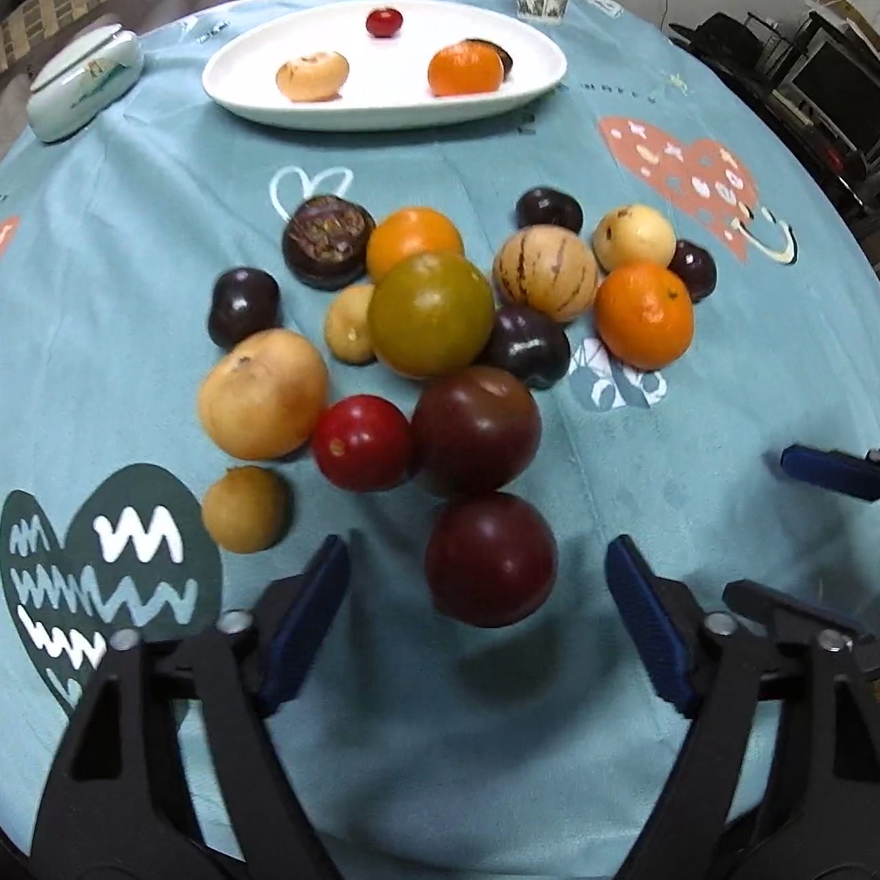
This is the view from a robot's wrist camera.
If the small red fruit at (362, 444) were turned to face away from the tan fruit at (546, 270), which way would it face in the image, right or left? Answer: Left
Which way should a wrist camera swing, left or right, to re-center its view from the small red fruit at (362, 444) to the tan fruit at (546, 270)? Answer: Right
